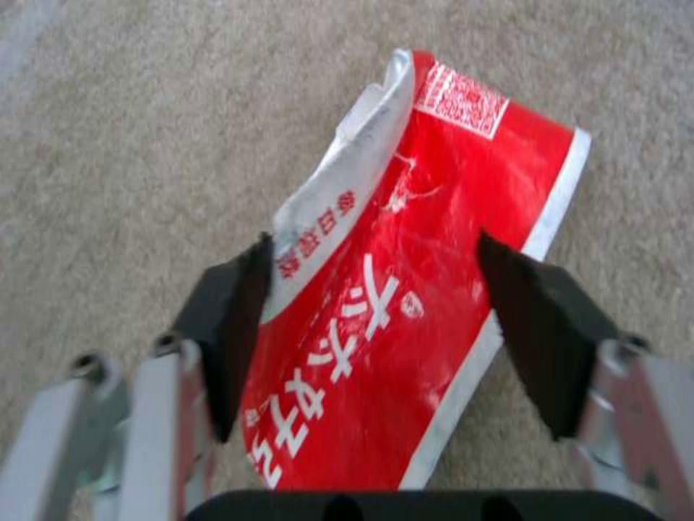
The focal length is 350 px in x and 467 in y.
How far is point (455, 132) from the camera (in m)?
0.143
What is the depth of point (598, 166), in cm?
14.6
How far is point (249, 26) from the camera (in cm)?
23.7
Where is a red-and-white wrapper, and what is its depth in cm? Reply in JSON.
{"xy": [379, 339], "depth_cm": 13.2}
